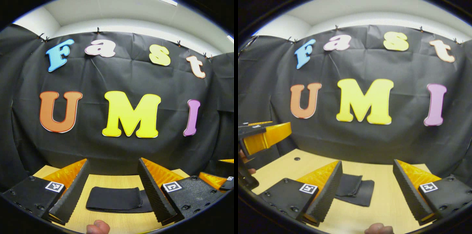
depth at the point at x=390, y=50 = 0.594 m
the point at x=424, y=161 ↔ the point at x=390, y=50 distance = 1.010 m
the jeans at x=355, y=190 distance to camera = 0.415 m
closest to lens, the point at x=338, y=43 or the point at x=390, y=180 = The point at x=390, y=180
line length the jeans at x=355, y=190 to the point at x=413, y=64 = 0.955 m
farther from viewpoint the point at x=395, y=86 vs the point at x=314, y=72 = The point at x=314, y=72
